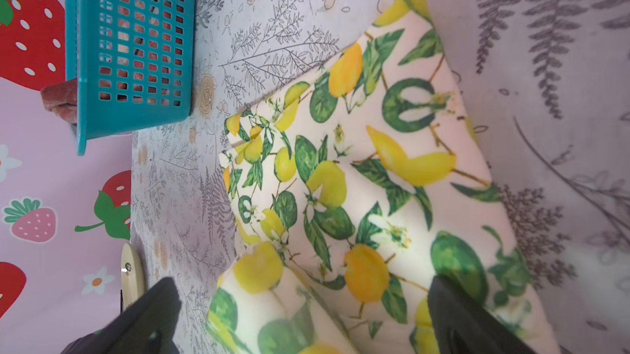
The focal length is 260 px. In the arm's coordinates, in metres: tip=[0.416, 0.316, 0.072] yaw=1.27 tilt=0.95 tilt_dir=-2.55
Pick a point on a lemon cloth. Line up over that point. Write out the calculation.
Lemon cloth: pixel (366, 204)
Where the gripper would land: (357, 267)
Error right in the picture ≈ 0.007 m
Error up in the picture ≈ 0.027 m
Picture right, in the arm's axes = (cos(yaw), sin(yaw)) = (cos(1.27), sin(1.27)) = (0.296, 0.955)
Picture up, in the arm's axes = (-sin(yaw), cos(yaw)) = (-0.955, 0.296)
Move = error right × picture right + error up × picture up = 0.007 × (0.296, 0.955) + 0.027 × (-0.955, 0.296) = (-0.024, 0.015) m
Goal = tip + move = (0.416, 0.316) + (-0.024, 0.015) = (0.392, 0.331) m
Length of the move = √((-0.024)² + 0.015²) = 0.028 m
Lined up to begin with (within 0.02 m)? 0.028 ≥ 0.02, so no
